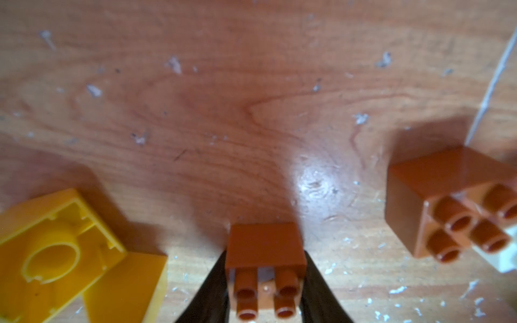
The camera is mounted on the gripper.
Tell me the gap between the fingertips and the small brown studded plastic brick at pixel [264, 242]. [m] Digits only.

0.023

